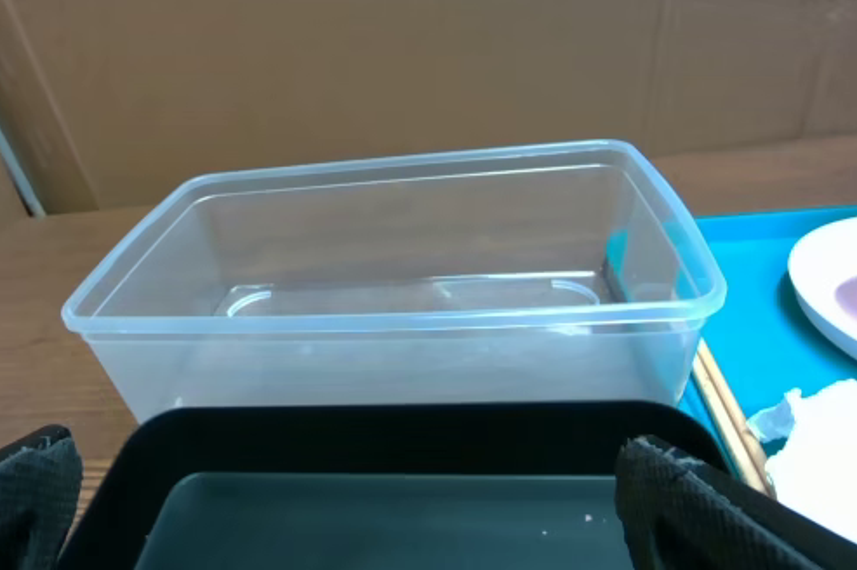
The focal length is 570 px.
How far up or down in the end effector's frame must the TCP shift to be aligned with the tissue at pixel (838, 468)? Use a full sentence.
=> The up/down offset of the tissue at pixel (838, 468) from the tool axis, in the gripper frame, is 10 centimetres down.
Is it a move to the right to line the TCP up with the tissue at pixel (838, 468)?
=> Yes.
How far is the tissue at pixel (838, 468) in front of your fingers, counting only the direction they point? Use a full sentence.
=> The fingertips would draw level with the tissue at pixel (838, 468) after a forward move of 9 centimetres.
